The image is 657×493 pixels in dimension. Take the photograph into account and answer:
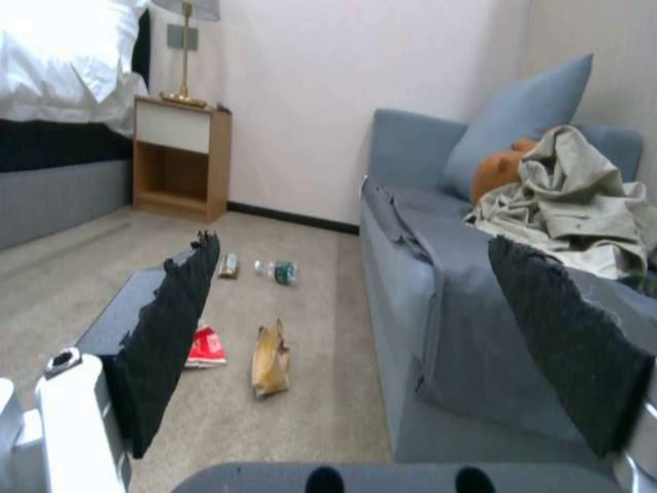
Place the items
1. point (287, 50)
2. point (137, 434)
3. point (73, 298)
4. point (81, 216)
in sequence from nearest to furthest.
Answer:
point (137, 434) < point (73, 298) < point (81, 216) < point (287, 50)

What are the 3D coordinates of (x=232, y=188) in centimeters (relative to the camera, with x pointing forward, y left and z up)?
(205.8, 59.6, 27.3)

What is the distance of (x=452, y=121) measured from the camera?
1.799m

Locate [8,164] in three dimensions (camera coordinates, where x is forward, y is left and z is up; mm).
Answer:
(1111, 1073, 208)

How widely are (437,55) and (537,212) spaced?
1270 millimetres

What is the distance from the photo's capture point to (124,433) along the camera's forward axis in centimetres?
6.9

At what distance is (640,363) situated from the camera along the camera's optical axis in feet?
0.227

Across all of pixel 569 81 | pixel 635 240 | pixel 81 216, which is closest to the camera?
pixel 635 240

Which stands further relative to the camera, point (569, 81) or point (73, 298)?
point (569, 81)

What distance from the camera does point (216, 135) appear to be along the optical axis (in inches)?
69.53

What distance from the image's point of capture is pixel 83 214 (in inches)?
56.28

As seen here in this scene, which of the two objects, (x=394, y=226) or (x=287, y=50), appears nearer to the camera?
(x=394, y=226)

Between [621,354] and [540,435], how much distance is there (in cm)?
64.8

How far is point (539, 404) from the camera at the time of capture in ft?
1.779

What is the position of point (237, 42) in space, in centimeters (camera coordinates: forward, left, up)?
(193.0, 53.3, 89.4)

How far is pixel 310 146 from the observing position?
78.94 inches

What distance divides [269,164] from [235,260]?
2.682 feet

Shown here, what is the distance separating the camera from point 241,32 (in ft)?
6.297

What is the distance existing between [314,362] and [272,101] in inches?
56.30

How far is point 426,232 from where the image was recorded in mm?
705

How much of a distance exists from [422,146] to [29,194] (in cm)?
172.0

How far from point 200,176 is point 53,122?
2.459ft

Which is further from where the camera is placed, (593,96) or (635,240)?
(593,96)
